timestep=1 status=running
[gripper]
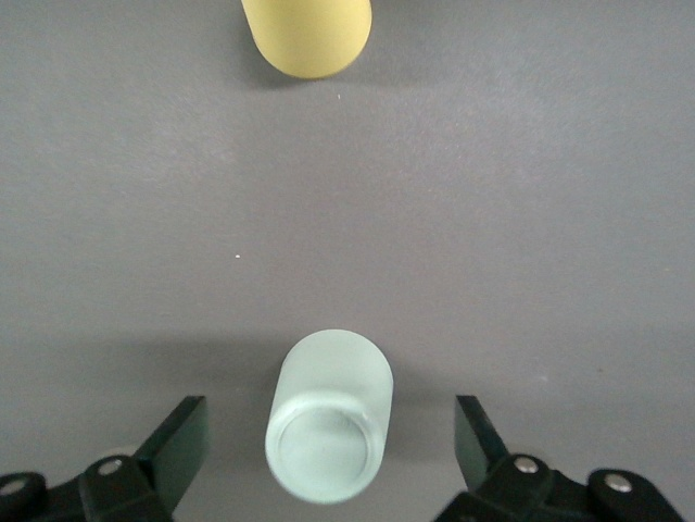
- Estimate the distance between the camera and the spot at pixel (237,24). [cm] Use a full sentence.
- In camera coordinates, the spot at pixel (237,24) has a depth of 26.4 cm.
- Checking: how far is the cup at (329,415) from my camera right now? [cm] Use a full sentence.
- From where the picture was taken, the cup at (329,415) is about 18.2 cm away.
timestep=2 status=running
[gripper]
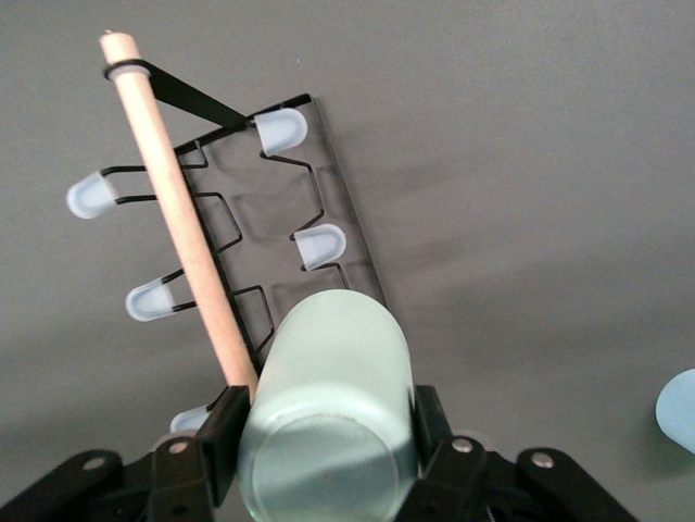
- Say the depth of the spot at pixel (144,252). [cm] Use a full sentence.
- Seen from the camera, the spot at pixel (144,252) lies at a depth of 37.5 cm.
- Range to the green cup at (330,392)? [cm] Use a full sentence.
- The distance from the camera to the green cup at (330,392) is 12.4 cm.
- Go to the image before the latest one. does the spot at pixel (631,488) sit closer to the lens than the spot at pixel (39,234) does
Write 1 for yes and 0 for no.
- 1
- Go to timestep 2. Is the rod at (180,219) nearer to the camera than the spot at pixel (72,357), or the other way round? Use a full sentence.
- Weighing the spot at pixel (72,357) against the rod at (180,219) for camera distance, the nearer is the rod at (180,219).
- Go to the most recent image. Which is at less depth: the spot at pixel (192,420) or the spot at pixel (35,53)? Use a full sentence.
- Between the spot at pixel (192,420) and the spot at pixel (35,53), the one closer to the camera is the spot at pixel (192,420).
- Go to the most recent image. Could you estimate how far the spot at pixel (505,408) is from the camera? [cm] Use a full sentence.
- The depth of the spot at pixel (505,408) is 38.6 cm.
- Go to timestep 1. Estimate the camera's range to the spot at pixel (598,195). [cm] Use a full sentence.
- From the look of it, the spot at pixel (598,195) is 26.6 cm from the camera.
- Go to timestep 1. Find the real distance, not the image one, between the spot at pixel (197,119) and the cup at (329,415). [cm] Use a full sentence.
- As the crow flies, the spot at pixel (197,119) to the cup at (329,415) is 20.1 cm.
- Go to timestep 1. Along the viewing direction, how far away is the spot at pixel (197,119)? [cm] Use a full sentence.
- The depth of the spot at pixel (197,119) is 26.8 cm.
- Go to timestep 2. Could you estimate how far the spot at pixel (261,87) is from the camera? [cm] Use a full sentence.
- Seen from the camera, the spot at pixel (261,87) lies at a depth of 35.0 cm.
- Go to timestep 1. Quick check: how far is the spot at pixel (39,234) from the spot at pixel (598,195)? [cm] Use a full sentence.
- The straight-line distance between the spot at pixel (39,234) and the spot at pixel (598,195) is 36.5 cm.
